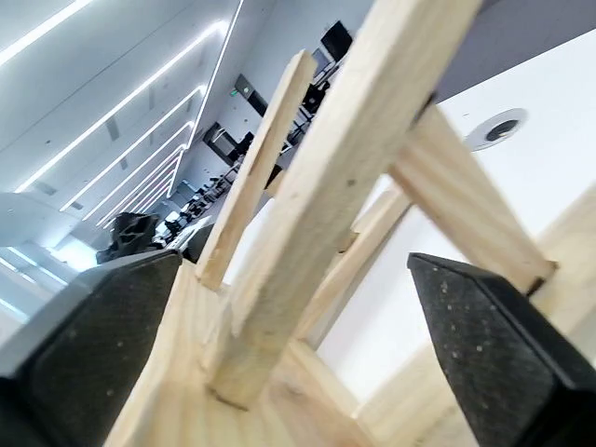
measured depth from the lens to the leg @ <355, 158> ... 75 millimetres
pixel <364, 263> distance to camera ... 284 millimetres
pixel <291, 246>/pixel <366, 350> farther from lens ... Pixel <366, 350>
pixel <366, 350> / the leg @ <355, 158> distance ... 179 millimetres
